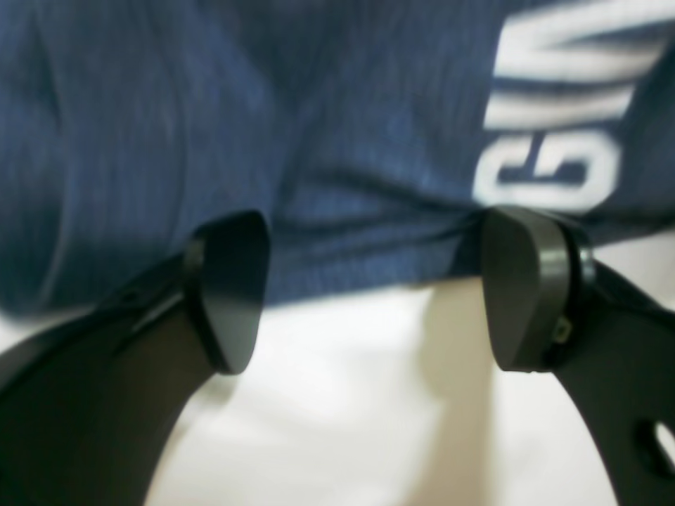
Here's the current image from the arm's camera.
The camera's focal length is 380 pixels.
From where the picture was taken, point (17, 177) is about 11.7 cm away.
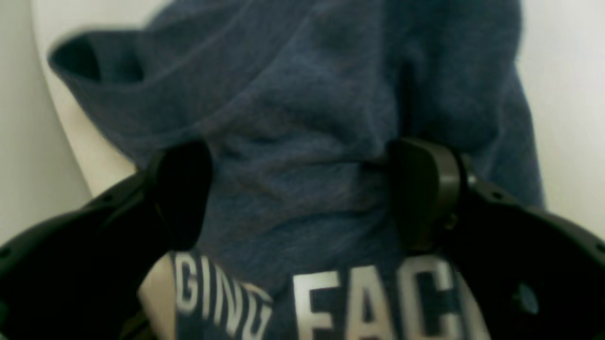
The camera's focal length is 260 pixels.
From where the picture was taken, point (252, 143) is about 10.3 cm away.
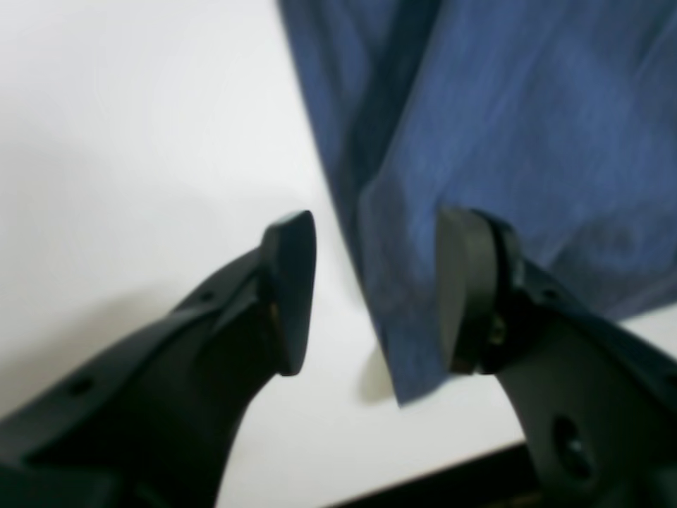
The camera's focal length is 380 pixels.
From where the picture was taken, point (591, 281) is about 18.5 cm away.
